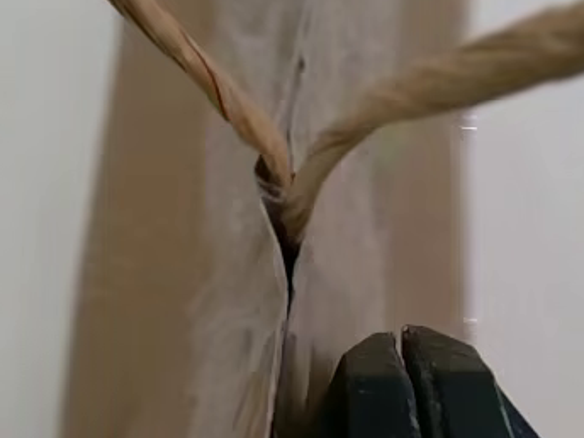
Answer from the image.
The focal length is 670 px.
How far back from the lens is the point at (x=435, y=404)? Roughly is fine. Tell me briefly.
7 centimeters from the camera.
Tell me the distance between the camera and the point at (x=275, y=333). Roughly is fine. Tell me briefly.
Roughly 8 centimeters from the viewpoint.
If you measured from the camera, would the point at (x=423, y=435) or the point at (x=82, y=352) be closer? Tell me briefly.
The point at (x=423, y=435).
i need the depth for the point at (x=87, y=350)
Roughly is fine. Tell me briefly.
15 centimeters from the camera.
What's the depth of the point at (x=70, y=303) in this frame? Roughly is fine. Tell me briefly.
Maybe 16 centimeters.
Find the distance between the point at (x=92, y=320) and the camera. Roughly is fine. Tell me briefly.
16 centimeters.
